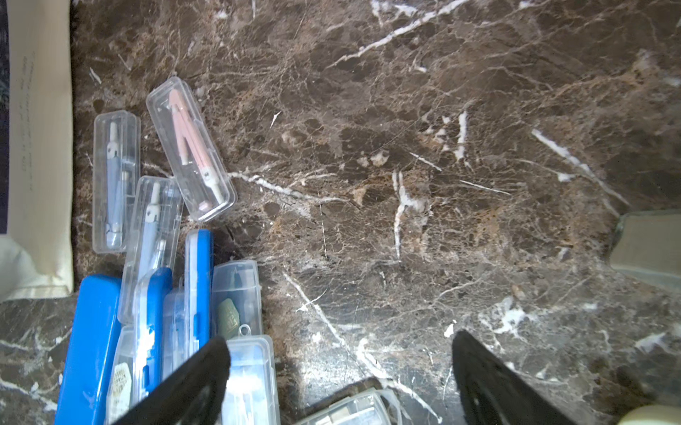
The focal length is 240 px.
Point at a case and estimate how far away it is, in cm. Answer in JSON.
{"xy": [204, 183], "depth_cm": 23.0}
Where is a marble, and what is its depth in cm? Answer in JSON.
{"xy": [443, 142], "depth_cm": 20.4}
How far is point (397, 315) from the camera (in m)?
0.202
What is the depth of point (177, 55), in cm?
26.0
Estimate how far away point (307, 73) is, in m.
0.231
